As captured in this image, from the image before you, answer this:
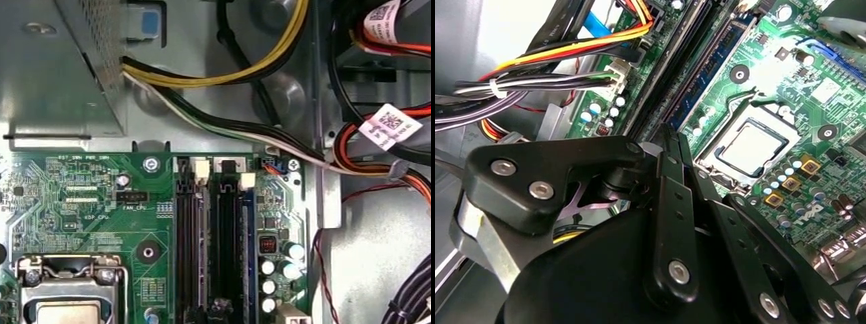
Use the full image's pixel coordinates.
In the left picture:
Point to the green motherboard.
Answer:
[78, 194]

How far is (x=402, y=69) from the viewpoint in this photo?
0.23 metres

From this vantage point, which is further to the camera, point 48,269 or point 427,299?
point 48,269

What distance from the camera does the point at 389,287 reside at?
0.756 feet

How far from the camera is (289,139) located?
0.660ft

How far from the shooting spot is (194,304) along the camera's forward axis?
191 millimetres

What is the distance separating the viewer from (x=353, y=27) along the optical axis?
0.18m

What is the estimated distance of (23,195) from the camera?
187 mm

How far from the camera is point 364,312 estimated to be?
0.23m

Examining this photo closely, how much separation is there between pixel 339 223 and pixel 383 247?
0.119ft

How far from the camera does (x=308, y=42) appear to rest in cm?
22.7

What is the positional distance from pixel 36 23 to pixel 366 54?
17.2 centimetres

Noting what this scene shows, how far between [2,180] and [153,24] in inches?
4.48

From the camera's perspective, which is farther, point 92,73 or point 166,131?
point 166,131

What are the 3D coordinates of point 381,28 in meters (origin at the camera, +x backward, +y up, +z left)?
(-0.160, 0.052, -0.064)

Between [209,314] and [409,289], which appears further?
[409,289]

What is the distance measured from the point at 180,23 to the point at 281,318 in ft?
0.52

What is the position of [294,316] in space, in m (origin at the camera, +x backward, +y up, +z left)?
(-0.180, -0.069, -0.035)
